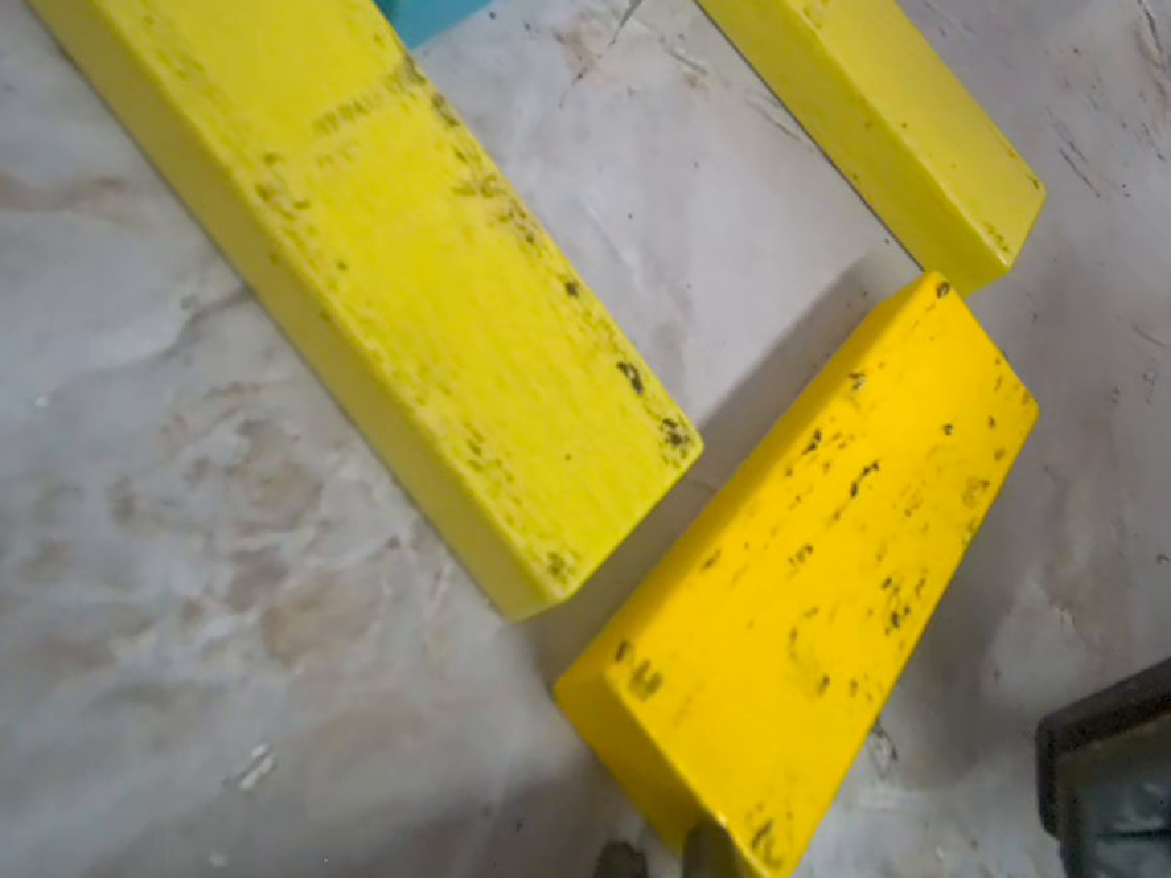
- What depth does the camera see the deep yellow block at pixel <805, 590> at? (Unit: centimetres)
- 10.9 centimetres
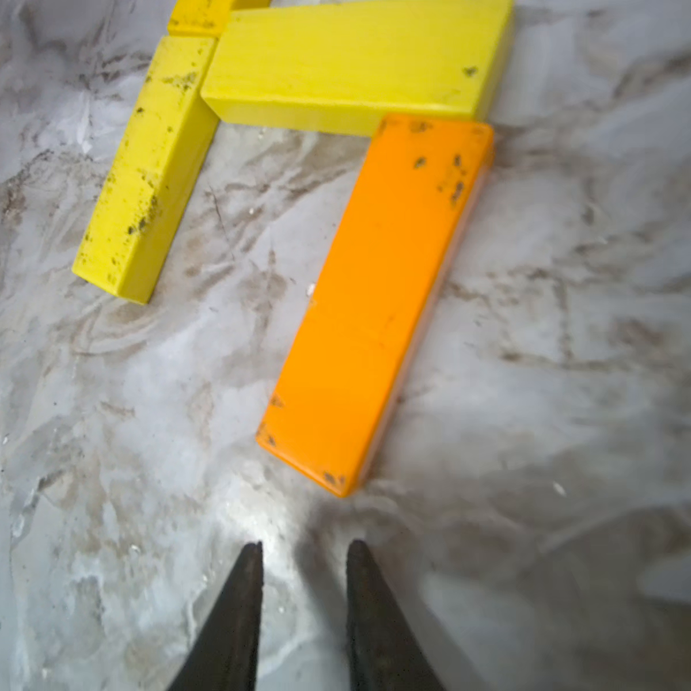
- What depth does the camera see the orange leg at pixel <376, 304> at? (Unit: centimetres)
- 9.2 centimetres
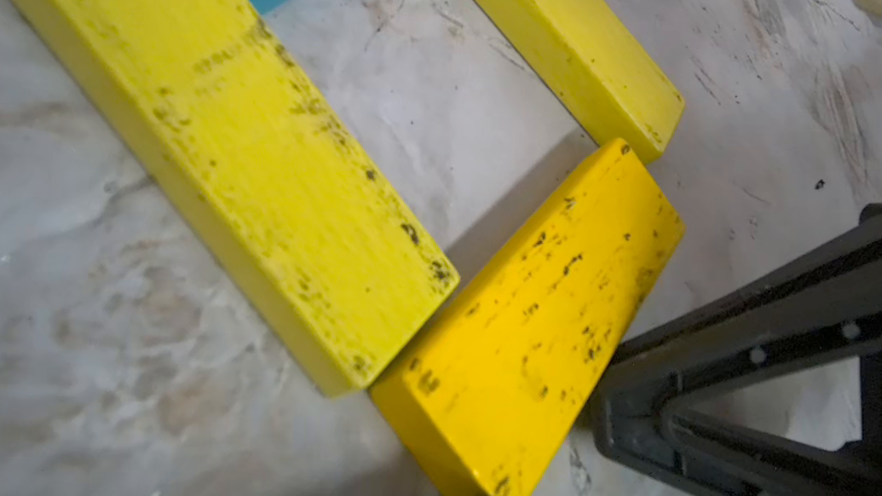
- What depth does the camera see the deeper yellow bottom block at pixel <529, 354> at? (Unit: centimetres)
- 10.8 centimetres
